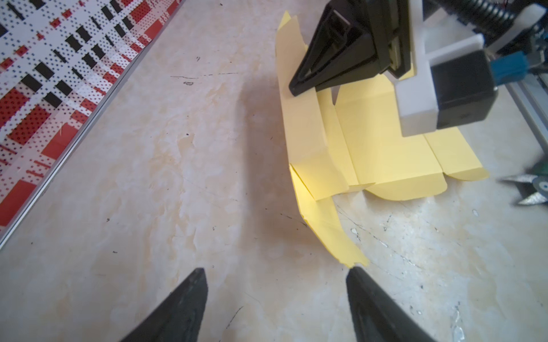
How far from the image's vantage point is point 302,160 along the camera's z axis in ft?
0.55

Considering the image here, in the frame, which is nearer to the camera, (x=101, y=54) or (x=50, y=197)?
(x=50, y=197)

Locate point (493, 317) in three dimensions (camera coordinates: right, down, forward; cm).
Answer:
(20.3, 13.2, 18.2)

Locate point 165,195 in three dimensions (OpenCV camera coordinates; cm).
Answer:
(-16.0, 3.6, 27.4)

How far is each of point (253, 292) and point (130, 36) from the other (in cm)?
61.6

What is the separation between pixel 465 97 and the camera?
106mm

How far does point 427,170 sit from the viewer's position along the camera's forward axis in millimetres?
248

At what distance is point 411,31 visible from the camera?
0.422 ft

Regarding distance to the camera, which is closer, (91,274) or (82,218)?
(91,274)

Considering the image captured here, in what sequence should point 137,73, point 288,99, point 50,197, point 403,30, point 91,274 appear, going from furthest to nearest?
point 137,73, point 50,197, point 91,274, point 288,99, point 403,30

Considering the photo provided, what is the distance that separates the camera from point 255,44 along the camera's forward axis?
1.413 feet

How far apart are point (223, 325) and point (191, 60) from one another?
18.01 inches

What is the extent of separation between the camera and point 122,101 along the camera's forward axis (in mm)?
382

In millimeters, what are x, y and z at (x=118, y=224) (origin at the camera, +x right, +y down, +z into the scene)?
(-216, 71, 260)

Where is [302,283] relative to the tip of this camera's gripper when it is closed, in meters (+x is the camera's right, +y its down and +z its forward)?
(0.027, 0.065, 0.115)

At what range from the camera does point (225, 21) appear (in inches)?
19.43

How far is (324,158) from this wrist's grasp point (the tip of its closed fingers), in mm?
100

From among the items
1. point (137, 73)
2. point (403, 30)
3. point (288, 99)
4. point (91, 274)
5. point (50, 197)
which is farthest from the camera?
point (137, 73)

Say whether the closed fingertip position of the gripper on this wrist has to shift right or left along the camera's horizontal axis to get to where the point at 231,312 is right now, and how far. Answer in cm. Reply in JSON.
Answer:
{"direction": "left", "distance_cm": 4.8}

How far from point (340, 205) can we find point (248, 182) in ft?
0.41

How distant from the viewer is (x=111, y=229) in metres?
0.26

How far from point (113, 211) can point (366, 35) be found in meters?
0.36

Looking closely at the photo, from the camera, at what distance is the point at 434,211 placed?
232mm

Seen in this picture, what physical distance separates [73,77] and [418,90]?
1.871 feet

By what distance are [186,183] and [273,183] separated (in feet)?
0.42

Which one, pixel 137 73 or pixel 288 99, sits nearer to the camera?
pixel 288 99

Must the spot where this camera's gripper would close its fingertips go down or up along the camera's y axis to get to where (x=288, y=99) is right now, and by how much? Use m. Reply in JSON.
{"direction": "up", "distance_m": 0.118}
